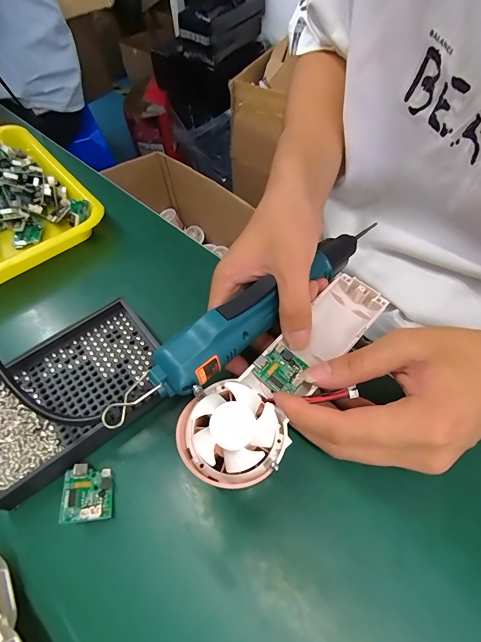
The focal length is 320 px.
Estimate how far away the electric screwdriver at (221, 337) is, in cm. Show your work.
Edges: (103, 423), (376, 223)
Actual size across the line of sight ≈ 24.5 cm
Size in pixels = √((376 − 103)² + (423 − 223)²) = 338 px
Depth = focal length × actual size / size in pixels = 320 × 24.5 / 338 = 23.2 cm
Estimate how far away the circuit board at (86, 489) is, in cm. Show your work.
Edges: (85, 463), (85, 522)
Actual size across the line of sight ≈ 3.7 cm
Size in pixels = 522 − 463 = 59 px
Depth = focal length × actual size / size in pixels = 320 × 3.7 / 59 = 20.1 cm
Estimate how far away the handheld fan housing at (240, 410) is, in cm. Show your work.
Edges: (345, 273), (204, 482)
Actual size across the line of sight ≈ 17.0 cm
Size in pixels = √((345 − 204)² + (482 − 273)²) = 252 px
Depth = focal length × actual size / size in pixels = 320 × 17.0 / 252 = 21.6 cm
